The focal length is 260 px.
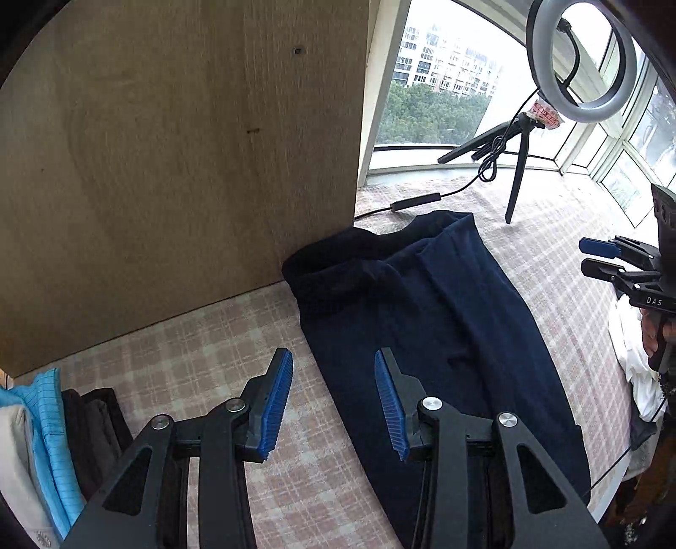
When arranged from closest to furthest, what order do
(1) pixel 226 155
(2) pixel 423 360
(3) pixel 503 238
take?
(1) pixel 226 155 → (2) pixel 423 360 → (3) pixel 503 238

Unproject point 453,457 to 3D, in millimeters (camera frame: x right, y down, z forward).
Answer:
(33, 47, 55)

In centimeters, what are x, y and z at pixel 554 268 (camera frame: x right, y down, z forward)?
(38.9, -3.1, 33.4)

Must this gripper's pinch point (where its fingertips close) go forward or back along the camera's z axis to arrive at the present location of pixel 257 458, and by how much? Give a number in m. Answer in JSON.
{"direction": "back", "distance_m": 0.063}

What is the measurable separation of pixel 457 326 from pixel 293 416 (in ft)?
0.609

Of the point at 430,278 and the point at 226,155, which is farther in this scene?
the point at 430,278

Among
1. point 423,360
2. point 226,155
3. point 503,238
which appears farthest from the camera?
point 503,238

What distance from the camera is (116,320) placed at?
0.193m

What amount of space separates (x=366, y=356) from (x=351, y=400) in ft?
0.132

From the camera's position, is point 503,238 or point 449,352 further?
point 503,238

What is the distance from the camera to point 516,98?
14.82 inches

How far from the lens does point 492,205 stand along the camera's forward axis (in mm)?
389

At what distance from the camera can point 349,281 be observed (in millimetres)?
241

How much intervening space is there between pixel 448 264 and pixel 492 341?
0.334ft

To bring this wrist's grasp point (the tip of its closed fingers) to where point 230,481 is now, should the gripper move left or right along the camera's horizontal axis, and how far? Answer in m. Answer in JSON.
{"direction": "left", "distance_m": 0.026}

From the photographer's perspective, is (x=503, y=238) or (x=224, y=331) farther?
(x=503, y=238)

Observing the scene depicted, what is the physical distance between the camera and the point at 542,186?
20.04 inches

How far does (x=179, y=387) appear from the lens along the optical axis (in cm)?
19.1

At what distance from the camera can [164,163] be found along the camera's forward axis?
14.4 cm

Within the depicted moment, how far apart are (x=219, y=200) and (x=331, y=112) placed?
4.58 inches

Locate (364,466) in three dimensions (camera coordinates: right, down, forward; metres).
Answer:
(0.026, 0.147, 0.174)

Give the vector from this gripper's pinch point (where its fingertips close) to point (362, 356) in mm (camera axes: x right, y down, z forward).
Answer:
(25, 26, 85)

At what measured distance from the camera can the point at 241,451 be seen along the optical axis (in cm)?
6.7

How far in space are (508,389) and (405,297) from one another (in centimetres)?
15.2

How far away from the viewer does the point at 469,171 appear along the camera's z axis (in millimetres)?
441

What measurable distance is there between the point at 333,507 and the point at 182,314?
0.226 metres

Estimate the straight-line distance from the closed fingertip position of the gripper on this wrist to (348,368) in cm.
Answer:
8.8
